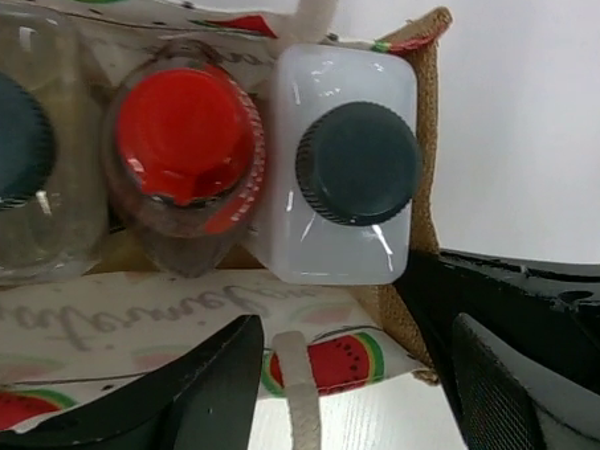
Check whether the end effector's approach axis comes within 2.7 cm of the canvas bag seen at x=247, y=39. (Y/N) N
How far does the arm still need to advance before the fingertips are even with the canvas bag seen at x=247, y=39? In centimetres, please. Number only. 8.7
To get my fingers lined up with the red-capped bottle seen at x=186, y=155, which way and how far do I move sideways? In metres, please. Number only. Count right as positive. -0.035
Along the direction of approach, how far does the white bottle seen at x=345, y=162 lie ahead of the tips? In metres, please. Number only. 0.032
